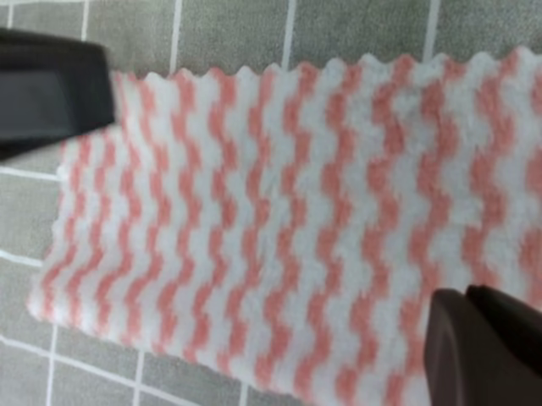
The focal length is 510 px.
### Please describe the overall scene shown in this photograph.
A striped cloth in white and a reddish-pink shade lies on a grey surface marked with white grid lines. Dark, blurred gripper parts are visible at the upper left and lower right edges of the view.

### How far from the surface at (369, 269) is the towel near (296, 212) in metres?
approximately 0.030 metres

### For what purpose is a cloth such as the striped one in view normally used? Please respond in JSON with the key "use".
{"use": "wiping or drying things"}

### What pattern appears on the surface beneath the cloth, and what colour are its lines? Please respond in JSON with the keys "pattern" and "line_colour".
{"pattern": "grid", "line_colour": "white"}

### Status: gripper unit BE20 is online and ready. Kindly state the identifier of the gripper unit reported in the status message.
The identifier is BE20.

